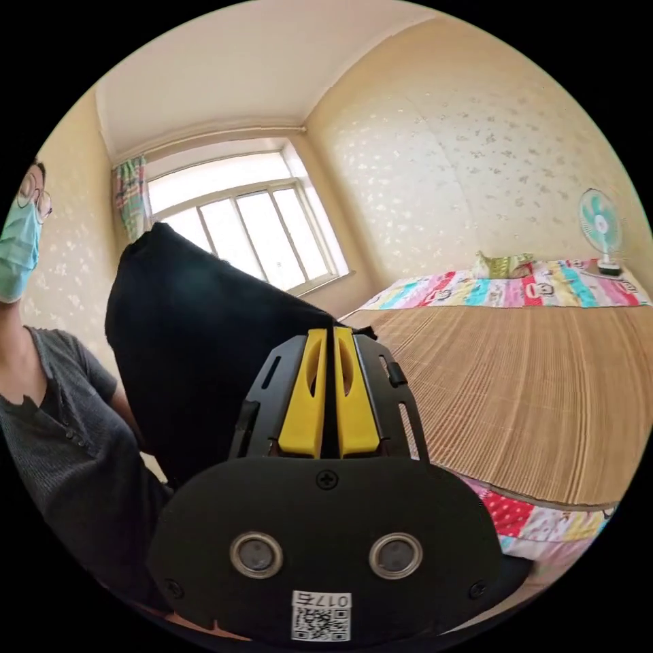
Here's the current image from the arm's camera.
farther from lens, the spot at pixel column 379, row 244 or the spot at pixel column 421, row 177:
spot at pixel column 379, row 244
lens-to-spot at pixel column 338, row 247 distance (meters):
2.6
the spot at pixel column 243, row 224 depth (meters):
2.1
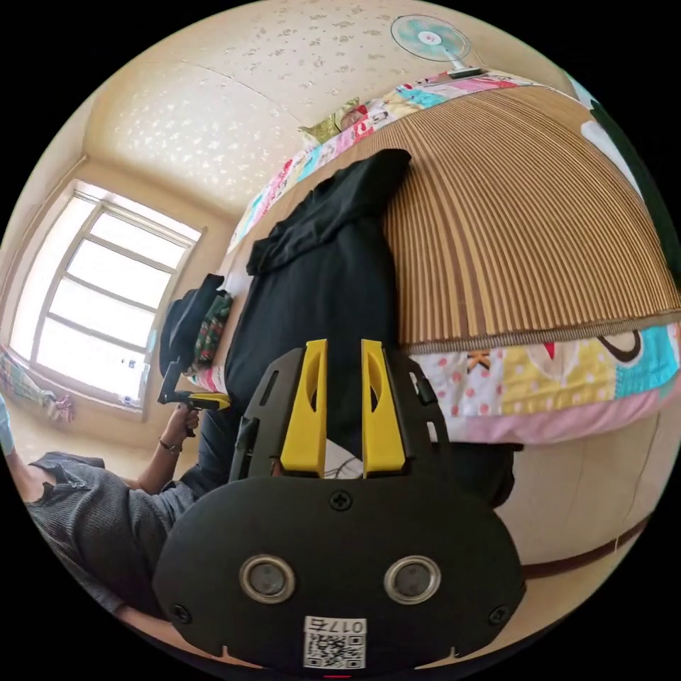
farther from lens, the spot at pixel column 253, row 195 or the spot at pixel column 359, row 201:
spot at pixel column 253, row 195
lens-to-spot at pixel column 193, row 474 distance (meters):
0.5
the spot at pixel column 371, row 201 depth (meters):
0.3
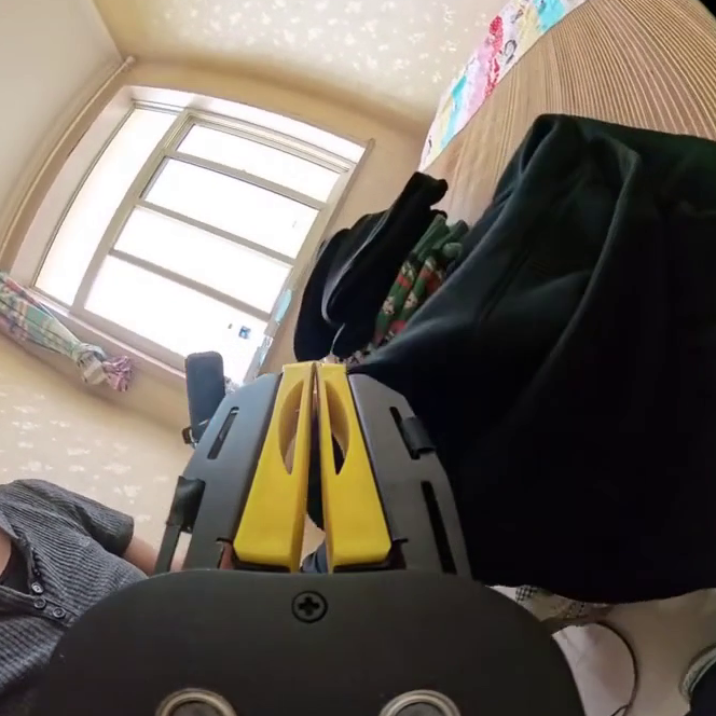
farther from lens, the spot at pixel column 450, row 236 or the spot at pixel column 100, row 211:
spot at pixel column 100, row 211
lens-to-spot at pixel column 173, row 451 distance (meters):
1.5
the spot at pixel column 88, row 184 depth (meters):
1.8
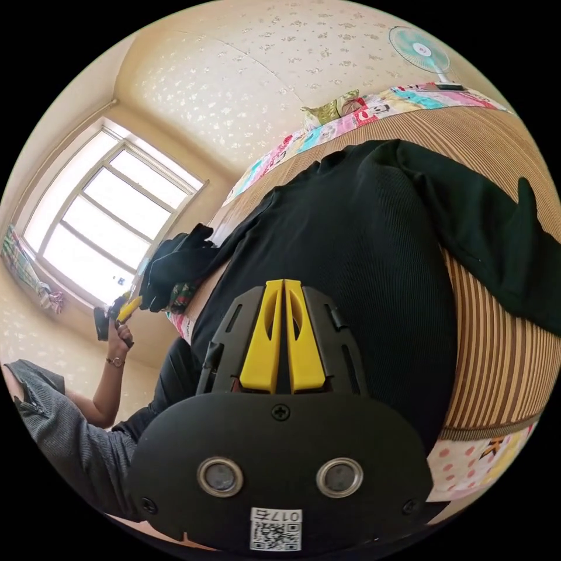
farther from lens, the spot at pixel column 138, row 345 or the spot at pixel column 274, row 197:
spot at pixel column 138, row 345
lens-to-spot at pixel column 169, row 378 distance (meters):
0.5
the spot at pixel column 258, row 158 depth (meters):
1.8
